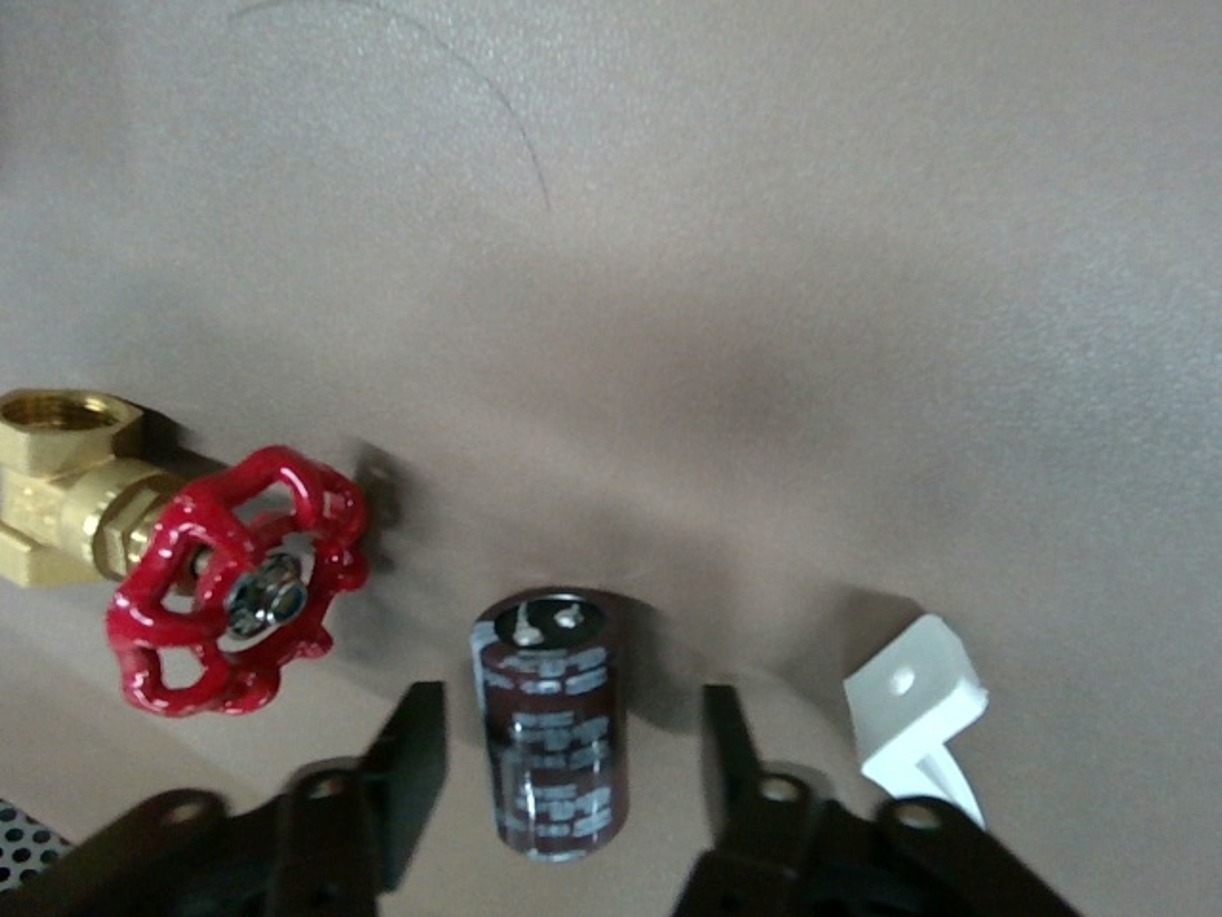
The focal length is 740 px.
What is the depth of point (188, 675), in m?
0.177
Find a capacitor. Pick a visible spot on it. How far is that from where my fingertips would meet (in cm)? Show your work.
Where the fingertips would meet: at (570, 746), depth: about 16.4 cm
Capacitor: at (550, 744), depth: about 13.7 cm
Ahead = object depth - fingertip depth = 13.7 - 16.4 = -2.7 cm
Right of the fingertips: about -0.2 cm
Down from the fingertips: about -1.1 cm
Distance = sqrt(ahead^2 + right^2 + down^2) = sqrt((-2.7)^2 + (-0.2)^2 + (-1.1)^2) = 2.9 cm
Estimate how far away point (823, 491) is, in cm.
14.4
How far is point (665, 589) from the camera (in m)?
0.155
